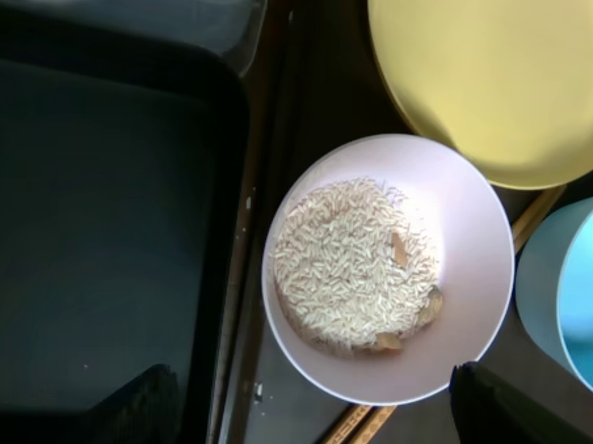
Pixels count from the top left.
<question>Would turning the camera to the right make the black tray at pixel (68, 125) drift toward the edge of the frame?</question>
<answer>yes</answer>
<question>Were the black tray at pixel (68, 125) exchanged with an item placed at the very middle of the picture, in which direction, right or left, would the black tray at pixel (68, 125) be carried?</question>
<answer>right</answer>
